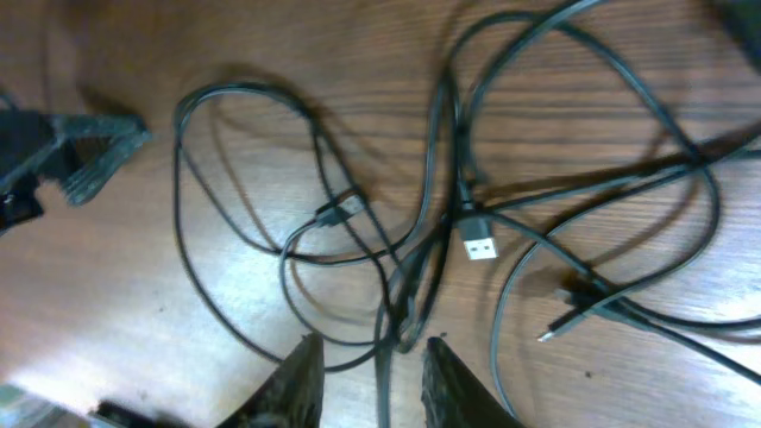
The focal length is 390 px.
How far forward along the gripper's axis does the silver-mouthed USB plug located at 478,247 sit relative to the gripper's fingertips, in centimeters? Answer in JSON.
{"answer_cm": 10}
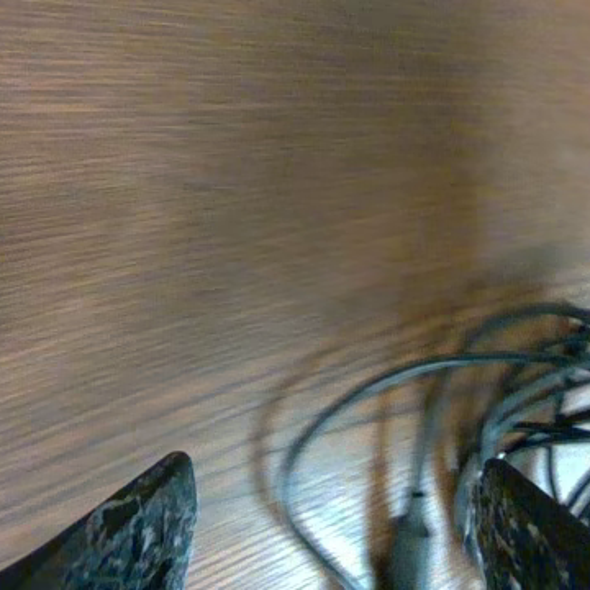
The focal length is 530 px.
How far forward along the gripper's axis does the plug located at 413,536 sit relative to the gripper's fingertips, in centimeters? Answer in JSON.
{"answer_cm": 6}
